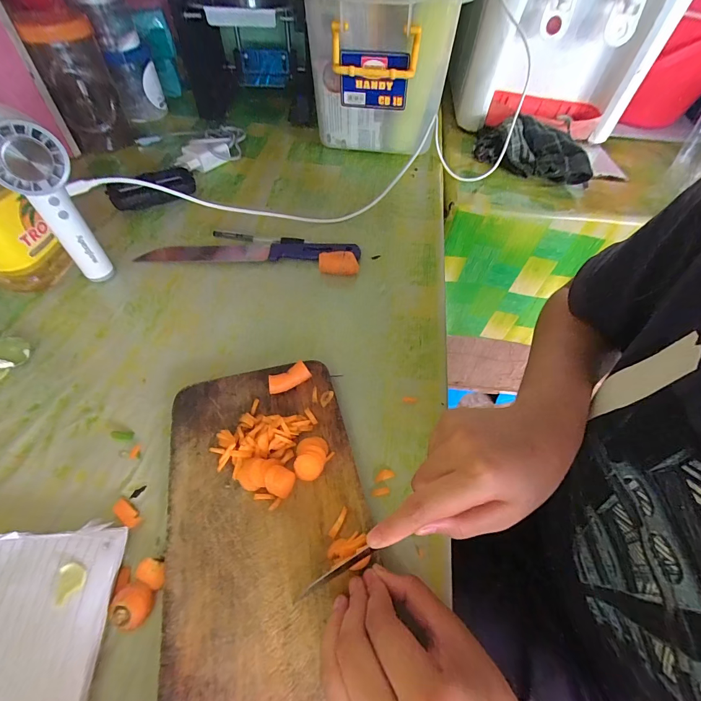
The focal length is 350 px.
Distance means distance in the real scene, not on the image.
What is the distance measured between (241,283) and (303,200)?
188 mm

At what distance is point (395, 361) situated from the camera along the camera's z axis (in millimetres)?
348

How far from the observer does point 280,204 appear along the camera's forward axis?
1.691ft

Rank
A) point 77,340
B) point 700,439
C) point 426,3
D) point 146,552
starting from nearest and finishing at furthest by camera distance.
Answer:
point 700,439 < point 146,552 < point 77,340 < point 426,3

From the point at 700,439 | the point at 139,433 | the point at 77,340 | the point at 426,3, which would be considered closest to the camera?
the point at 700,439

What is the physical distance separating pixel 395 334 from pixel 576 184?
0.488m

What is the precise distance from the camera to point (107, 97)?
0.551 m

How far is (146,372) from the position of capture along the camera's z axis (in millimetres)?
332

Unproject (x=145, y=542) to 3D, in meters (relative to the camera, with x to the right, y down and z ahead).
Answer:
(-0.144, 0.135, 0.247)

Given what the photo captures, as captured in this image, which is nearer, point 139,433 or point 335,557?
point 335,557

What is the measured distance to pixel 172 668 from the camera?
20.0cm

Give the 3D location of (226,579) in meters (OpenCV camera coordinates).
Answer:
(-0.080, 0.148, 0.226)

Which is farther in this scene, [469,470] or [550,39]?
[550,39]

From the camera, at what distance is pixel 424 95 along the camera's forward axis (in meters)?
0.549

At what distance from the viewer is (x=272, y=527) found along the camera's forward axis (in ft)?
0.806

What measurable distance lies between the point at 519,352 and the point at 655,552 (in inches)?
26.05

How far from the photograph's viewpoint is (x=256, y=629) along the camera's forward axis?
21.2 centimetres

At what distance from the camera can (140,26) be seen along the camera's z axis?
2.025ft

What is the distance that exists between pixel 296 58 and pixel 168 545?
2.860 feet

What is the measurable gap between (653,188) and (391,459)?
0.728 metres

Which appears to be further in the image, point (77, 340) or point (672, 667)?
point (77, 340)

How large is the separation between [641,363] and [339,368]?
9.13 inches

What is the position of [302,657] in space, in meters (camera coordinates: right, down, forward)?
(-0.028, 0.179, 0.205)
